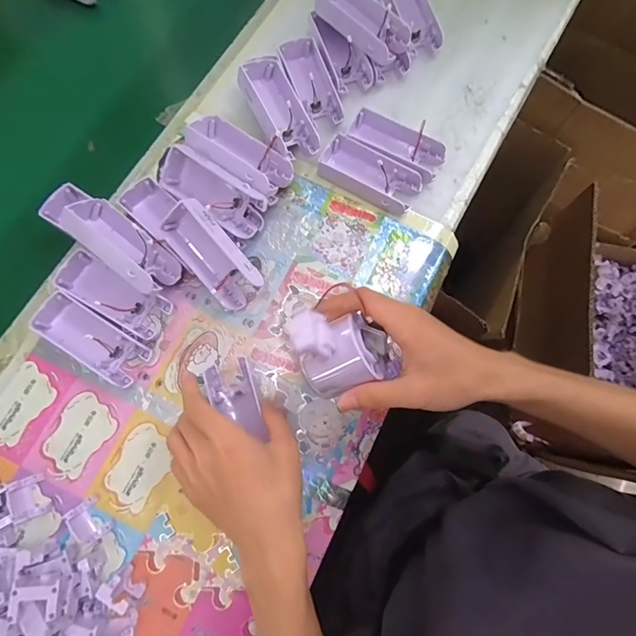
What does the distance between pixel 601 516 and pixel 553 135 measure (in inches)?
26.29

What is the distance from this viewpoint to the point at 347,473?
386mm

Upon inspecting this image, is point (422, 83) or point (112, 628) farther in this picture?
point (422, 83)

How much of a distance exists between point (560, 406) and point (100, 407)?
400mm

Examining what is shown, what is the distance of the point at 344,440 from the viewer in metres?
0.385

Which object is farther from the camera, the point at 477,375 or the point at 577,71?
the point at 577,71

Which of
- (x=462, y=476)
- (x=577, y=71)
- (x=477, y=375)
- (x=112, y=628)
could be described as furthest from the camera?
(x=577, y=71)

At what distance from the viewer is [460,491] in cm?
46.7

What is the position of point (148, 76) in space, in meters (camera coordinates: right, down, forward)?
(-0.244, -0.346, 0.569)

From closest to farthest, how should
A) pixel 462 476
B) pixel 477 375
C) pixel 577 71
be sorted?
pixel 477 375, pixel 462 476, pixel 577 71

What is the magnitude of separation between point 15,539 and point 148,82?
578mm

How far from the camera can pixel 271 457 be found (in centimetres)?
30.3

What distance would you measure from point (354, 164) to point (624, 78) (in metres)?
0.901

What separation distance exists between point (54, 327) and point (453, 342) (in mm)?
370

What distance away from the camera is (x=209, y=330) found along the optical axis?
402mm

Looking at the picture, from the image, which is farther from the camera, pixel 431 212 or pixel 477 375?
pixel 431 212

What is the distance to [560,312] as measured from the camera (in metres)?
0.626

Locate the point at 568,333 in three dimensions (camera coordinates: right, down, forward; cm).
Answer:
(37.7, 2.3, 59.5)

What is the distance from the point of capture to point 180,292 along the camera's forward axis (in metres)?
0.407

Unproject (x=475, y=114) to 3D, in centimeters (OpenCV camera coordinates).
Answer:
(18.7, -24.1, 47.0)

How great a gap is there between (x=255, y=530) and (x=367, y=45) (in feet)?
1.574

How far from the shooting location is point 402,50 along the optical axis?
0.450 m

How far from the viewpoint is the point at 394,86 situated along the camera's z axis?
18.73 inches
